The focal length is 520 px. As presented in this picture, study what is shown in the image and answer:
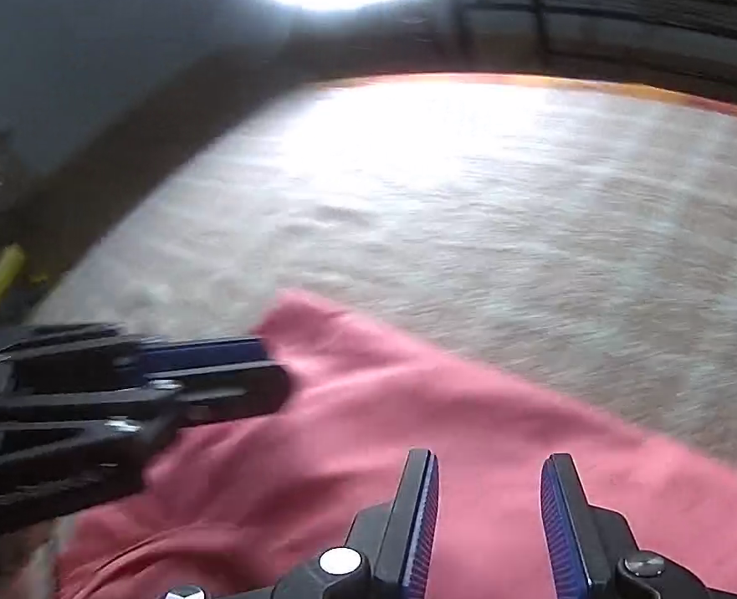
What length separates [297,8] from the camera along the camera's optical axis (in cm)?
43.6

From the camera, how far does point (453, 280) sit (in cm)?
25.4

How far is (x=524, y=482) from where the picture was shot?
16.0cm

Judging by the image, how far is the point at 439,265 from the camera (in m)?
0.266

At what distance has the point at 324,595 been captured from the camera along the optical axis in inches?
2.68

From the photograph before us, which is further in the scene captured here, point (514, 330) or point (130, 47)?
point (130, 47)

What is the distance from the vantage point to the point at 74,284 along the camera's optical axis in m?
0.471

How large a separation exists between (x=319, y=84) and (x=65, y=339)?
49.1 centimetres

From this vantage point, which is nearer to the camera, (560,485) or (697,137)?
(560,485)

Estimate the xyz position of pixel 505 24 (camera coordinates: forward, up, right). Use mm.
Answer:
(1158, 709, 315)

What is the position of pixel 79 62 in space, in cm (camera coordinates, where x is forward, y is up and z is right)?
(172.8, 95.8, -124.0)

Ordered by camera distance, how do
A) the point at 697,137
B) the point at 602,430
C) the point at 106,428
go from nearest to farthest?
the point at 106,428 < the point at 602,430 < the point at 697,137

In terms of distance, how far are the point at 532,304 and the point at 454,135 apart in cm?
18.4

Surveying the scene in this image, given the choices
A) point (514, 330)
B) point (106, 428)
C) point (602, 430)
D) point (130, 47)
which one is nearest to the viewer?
point (106, 428)

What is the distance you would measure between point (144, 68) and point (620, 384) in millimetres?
2300

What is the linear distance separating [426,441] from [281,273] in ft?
0.538

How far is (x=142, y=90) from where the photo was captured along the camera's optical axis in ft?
6.489

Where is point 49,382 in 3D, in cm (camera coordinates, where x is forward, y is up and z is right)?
(16.9, -2.9, -12.4)

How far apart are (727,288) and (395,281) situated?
0.165 m

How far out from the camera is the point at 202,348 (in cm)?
19.5

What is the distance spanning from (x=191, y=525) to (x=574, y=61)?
1205 millimetres

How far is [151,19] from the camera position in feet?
5.978

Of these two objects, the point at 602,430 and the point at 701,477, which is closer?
the point at 701,477
